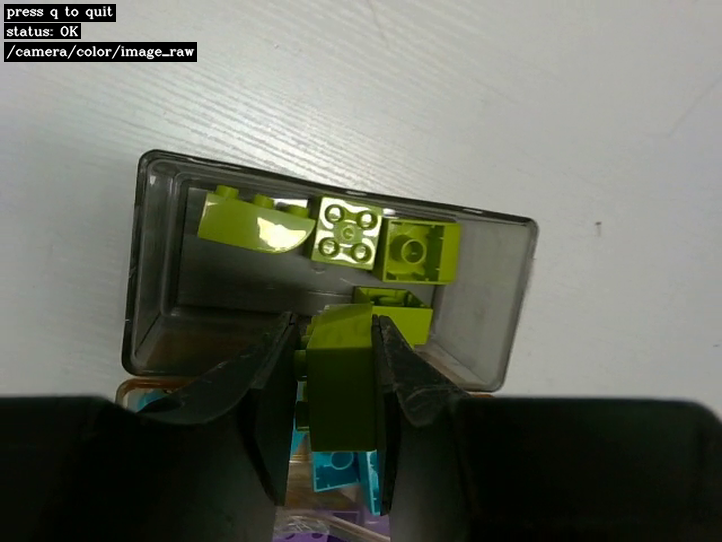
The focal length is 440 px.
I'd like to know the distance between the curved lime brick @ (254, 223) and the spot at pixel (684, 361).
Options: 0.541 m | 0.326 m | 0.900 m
0.326 m
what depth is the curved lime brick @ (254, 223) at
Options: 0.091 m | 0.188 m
0.188 m
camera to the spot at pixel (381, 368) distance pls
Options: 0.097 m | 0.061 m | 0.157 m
0.097 m
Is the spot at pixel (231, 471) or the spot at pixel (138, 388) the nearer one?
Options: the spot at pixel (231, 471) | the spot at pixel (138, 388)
the spot at pixel (231, 471)
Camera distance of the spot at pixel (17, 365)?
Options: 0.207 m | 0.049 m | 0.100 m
0.207 m
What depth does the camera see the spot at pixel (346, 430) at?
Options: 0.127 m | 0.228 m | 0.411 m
0.127 m
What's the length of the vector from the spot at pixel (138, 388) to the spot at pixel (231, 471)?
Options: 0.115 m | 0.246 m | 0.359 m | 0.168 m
0.115 m
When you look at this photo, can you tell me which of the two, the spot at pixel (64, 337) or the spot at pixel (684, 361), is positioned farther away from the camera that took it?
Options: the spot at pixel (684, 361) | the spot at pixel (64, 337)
the spot at pixel (684, 361)
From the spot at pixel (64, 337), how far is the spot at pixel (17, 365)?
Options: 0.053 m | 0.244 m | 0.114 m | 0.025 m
0.025 m
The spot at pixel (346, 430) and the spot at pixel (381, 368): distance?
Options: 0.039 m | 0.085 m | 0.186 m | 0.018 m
0.039 m
